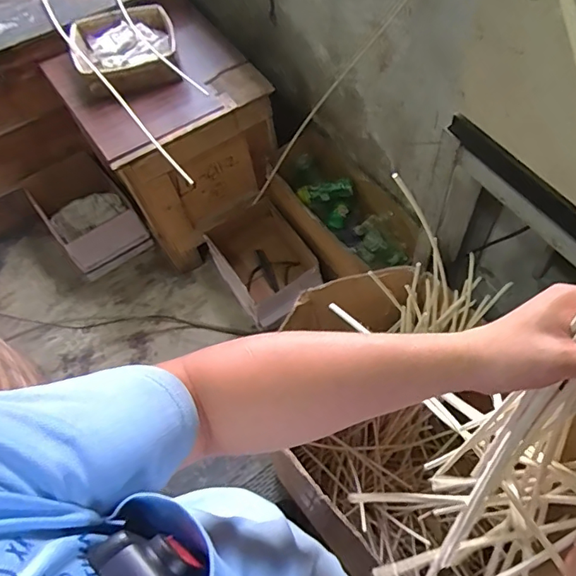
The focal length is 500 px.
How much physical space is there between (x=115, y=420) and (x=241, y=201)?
1.380 m

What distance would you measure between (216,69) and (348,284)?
0.835 m

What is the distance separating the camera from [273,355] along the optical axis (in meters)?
0.387

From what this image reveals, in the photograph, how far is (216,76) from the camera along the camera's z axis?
1457mm

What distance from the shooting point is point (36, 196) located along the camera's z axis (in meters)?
1.889

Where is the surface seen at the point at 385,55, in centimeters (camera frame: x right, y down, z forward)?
(21.7, -50.5, 107.2)

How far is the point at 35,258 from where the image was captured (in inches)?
74.79

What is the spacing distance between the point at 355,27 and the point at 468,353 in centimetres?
106.6

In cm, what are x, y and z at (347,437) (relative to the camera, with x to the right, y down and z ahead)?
(14.9, 36.1, 118.8)

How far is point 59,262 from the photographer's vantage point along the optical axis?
6.054ft

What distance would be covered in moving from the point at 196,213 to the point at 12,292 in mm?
719

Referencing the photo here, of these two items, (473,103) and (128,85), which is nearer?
(473,103)

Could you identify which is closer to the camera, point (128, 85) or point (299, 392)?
point (299, 392)

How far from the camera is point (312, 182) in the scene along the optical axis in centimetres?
158.5

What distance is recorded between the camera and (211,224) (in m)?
1.638

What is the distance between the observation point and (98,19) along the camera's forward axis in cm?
149.6

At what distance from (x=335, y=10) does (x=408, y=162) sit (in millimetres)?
402

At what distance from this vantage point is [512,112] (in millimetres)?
635

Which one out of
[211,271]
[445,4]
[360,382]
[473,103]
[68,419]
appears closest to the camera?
[68,419]

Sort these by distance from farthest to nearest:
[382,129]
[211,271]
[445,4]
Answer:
1. [211,271]
2. [382,129]
3. [445,4]

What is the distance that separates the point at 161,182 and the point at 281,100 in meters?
0.584

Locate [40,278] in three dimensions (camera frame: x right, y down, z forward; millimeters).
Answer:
(-841, -31, 1867)

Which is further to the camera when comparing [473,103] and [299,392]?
[473,103]
